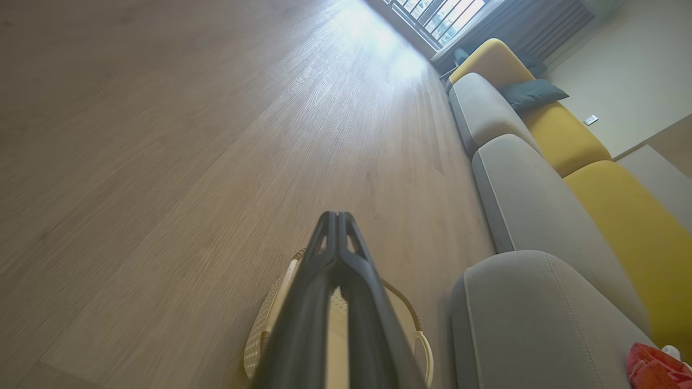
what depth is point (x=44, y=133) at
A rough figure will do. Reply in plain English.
It's roughly 0.46 meters from the lens.
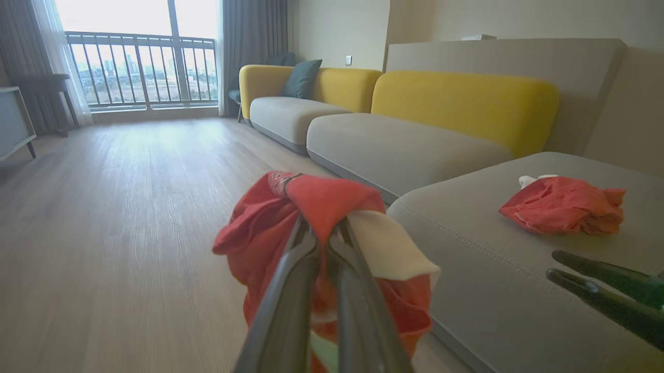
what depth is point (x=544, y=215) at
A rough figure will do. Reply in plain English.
It's roughly 0.47 meters from the lens.
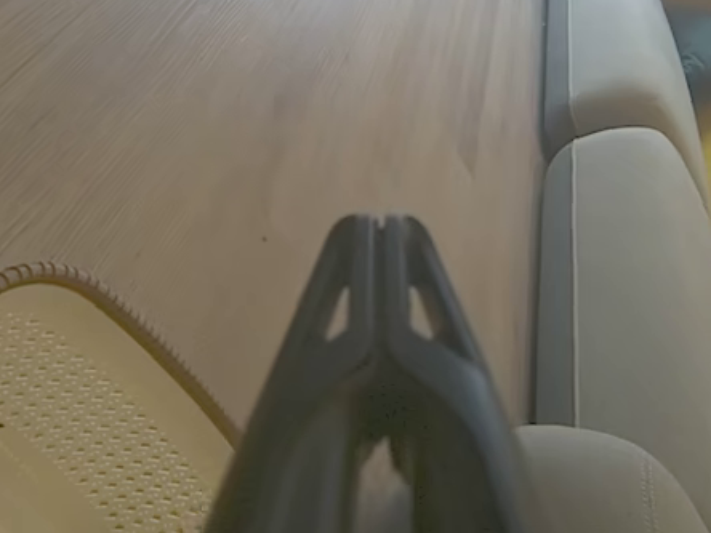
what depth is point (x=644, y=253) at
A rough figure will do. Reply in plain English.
It's roughly 1.52 meters from the lens.
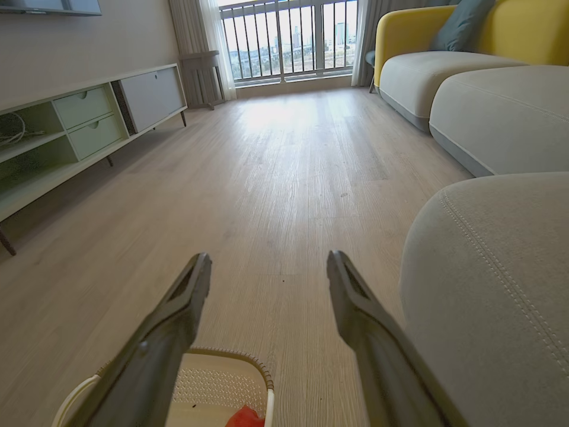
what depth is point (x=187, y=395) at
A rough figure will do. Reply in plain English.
It's roughly 0.47 meters from the lens.
